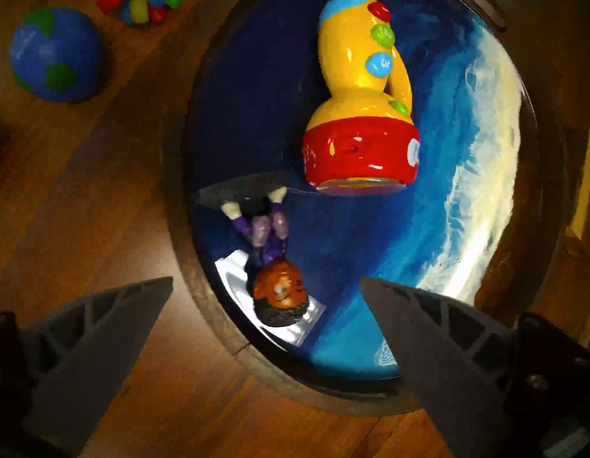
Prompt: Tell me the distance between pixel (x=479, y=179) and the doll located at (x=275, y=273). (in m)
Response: about 0.237 m

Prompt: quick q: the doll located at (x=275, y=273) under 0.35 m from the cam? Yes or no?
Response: yes

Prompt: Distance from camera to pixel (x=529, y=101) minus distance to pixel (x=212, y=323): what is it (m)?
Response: about 0.110 m

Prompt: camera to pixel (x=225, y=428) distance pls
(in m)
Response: about 0.249 m

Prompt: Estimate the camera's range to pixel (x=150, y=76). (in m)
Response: about 0.195 m

